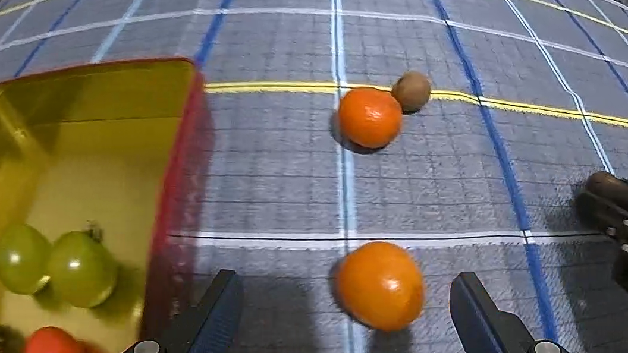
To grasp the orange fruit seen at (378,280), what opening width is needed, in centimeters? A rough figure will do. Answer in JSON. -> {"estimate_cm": 3}
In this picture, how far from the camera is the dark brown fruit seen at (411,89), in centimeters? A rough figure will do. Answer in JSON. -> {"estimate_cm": 22}
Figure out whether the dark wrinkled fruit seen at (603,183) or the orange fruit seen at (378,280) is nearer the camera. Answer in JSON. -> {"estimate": "orange fruit"}
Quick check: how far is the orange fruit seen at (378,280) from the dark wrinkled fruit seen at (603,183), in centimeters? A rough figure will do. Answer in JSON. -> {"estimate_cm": 16}
